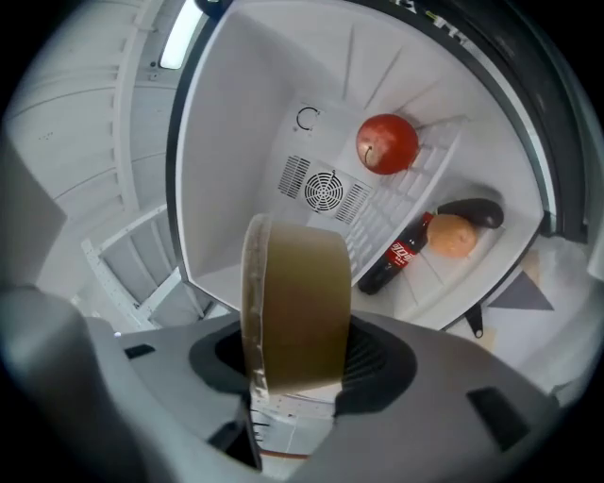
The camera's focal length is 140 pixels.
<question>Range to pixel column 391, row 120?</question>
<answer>11.7 cm</answer>
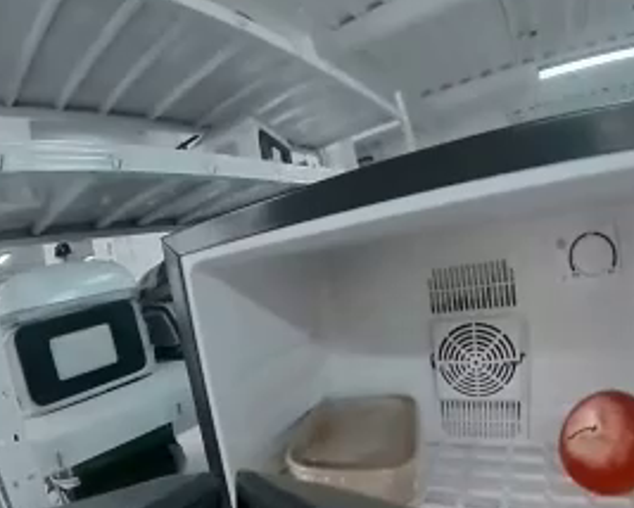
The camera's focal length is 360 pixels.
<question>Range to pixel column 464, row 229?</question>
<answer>37.2 cm</answer>
